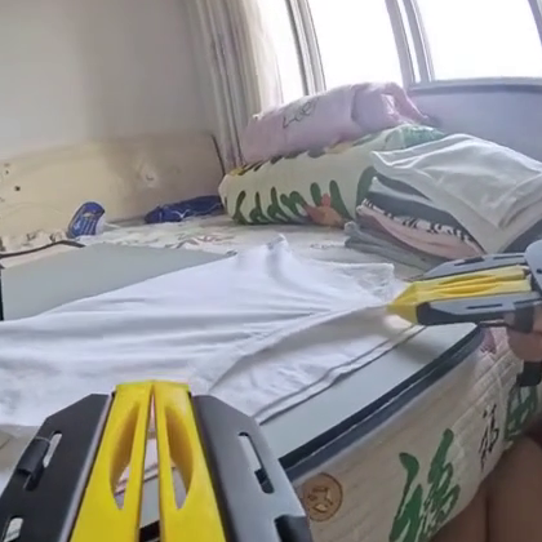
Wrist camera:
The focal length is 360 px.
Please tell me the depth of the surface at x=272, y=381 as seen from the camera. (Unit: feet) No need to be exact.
1
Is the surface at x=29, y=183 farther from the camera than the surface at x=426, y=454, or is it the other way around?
surface at x=29, y=183
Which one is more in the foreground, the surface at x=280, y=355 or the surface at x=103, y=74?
surface at x=280, y=355
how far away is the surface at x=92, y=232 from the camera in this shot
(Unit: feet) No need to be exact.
10
